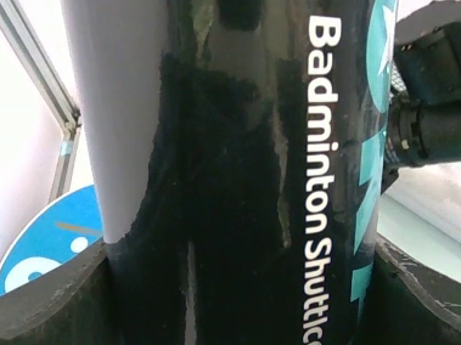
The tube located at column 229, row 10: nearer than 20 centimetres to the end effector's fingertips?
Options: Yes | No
Yes
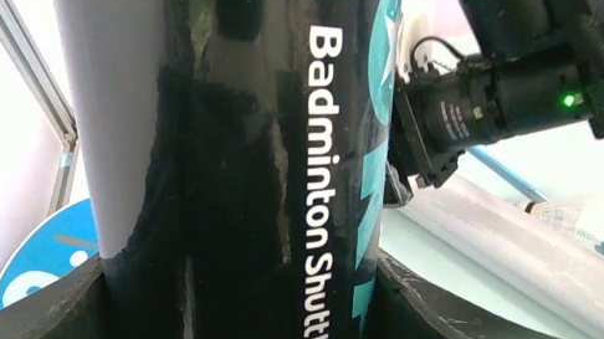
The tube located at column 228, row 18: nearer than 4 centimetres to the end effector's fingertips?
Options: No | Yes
No
